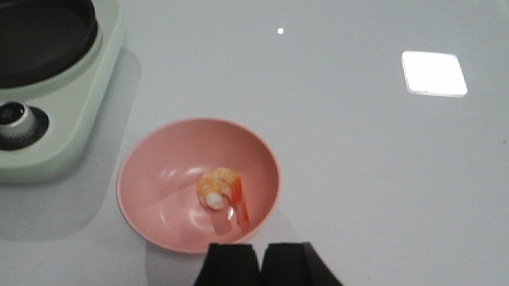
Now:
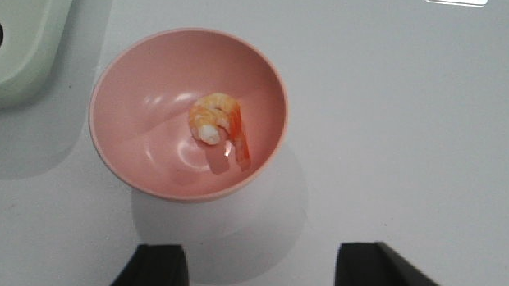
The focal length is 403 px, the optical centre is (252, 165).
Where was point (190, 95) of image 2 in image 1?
[198, 169]
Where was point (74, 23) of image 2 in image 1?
[103, 113]
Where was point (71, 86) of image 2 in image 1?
[97, 164]
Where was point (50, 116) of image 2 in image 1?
[79, 189]
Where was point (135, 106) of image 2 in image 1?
[152, 179]
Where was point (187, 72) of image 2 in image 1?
[197, 151]
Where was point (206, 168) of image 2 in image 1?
[211, 229]
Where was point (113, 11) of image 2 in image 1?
[136, 104]
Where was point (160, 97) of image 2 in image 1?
[174, 172]
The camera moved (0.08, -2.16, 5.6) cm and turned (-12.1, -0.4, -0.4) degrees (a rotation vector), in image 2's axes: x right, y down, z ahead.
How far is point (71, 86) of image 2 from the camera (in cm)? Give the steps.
In image 1: (97, 164)
Lens distortion: small
Corrected for the turn = (97, 164) rotated by (12.1, 0.4, 0.4) degrees = (97, 77)
Parallax in x = 97 - 71 = 26 px
Pixels from centre = 97 - 252 = -155 px
Depth = (focal length * move right - pixels from centre * move ahead) / parallax = (403 * 0.08 - (-155) * 5.6) / 26 = (32.24 - (-868)) / 26 = 900.24 / 26 = 34.6 cm
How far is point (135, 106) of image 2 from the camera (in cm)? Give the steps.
In image 1: (152, 179)
Lens distortion: small
Corrected for the turn = (152, 179) rotated by (12.1, 0.4, 0.4) degrees = (154, 92)
Parallax in x = 154 - 135 = 19 px
Pixels from centre = 154 - 252 = -98 px
Depth = (focal length * move right - pixels from centre * move ahead) / parallax = (403 * 0.08 - (-98) * 5.6) / 19 = (32.24 - (-548.8)) / 19 = 581.04 / 19 = 30.6 cm
